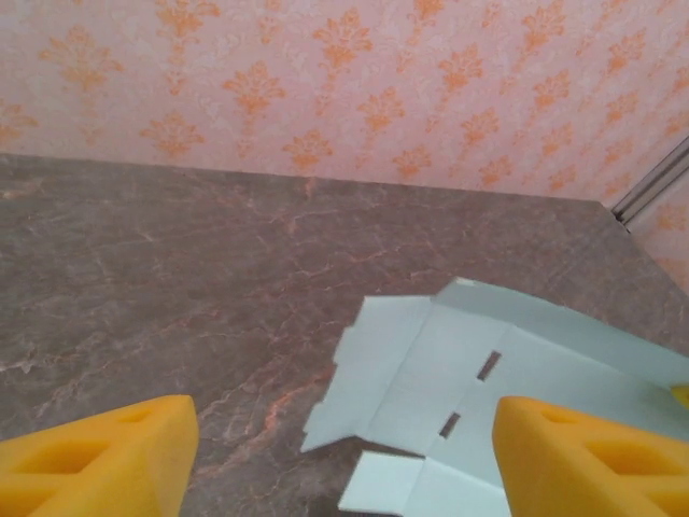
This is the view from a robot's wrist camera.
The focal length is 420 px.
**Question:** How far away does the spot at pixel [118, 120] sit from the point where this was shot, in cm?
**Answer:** 38.9 centimeters

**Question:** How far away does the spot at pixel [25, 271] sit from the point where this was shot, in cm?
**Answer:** 31.4 centimeters

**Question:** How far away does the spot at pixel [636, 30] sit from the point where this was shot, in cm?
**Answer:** 48.5 centimeters

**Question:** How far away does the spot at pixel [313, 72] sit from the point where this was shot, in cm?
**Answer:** 41.1 centimeters

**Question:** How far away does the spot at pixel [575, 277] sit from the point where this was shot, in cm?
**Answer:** 55.5 centimeters

